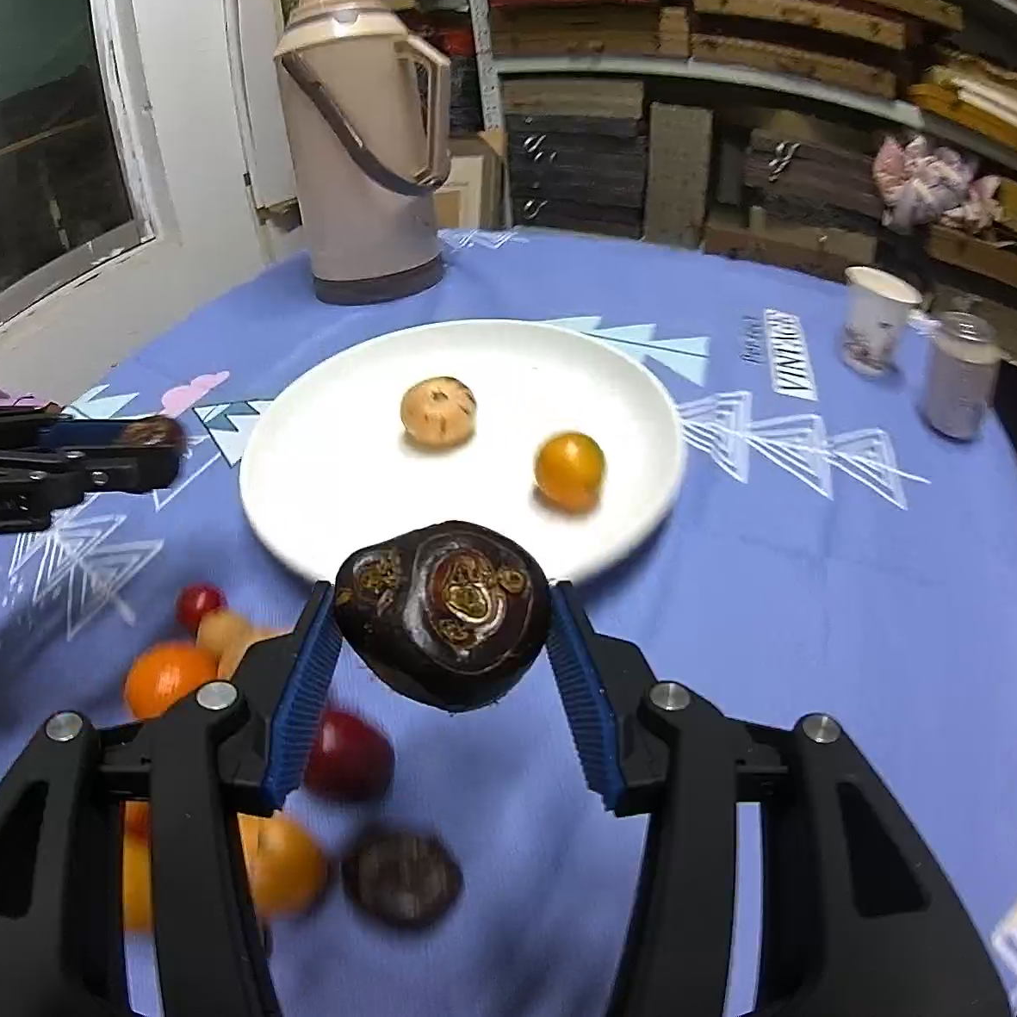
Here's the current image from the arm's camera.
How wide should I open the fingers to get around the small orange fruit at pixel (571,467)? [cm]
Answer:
3.5 cm
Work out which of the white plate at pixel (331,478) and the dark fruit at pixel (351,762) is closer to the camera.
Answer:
the dark fruit
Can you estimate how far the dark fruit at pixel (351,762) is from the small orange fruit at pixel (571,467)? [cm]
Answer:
17.1 cm
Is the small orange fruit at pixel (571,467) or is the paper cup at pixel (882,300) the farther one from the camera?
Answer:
the paper cup
